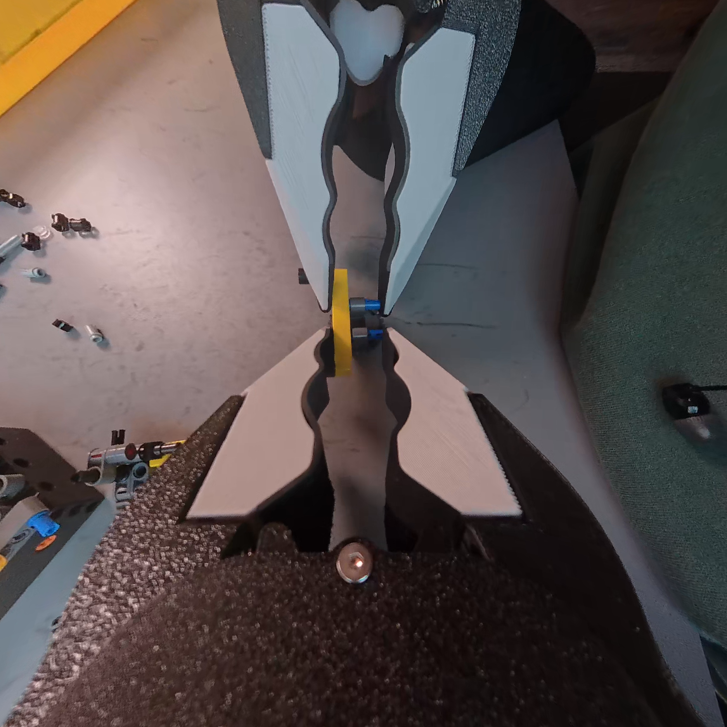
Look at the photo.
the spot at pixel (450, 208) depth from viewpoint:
193 mm.
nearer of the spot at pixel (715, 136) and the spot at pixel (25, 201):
The spot at pixel (715, 136).
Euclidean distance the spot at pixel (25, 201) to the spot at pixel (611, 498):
373 mm.
